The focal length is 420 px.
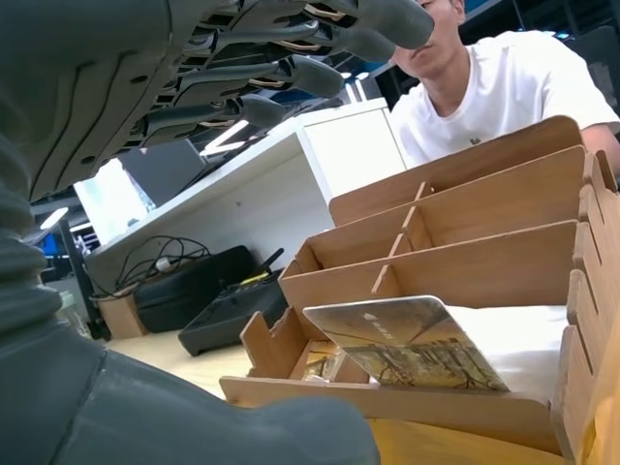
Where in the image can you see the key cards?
(404,340)

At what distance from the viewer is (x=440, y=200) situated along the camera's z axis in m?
0.23

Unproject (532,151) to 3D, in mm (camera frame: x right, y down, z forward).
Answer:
(116, -42, 211)

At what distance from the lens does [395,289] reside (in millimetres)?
207

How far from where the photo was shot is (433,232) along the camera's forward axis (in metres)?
0.24

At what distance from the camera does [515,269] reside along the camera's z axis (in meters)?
0.17

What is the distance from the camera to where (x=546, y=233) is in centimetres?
15.9

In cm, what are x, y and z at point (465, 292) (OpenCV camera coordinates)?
(7.1, 2.7, 18.7)

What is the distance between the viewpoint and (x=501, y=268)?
174mm

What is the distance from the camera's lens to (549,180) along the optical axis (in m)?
0.19

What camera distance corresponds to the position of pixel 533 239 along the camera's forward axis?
0.16 meters
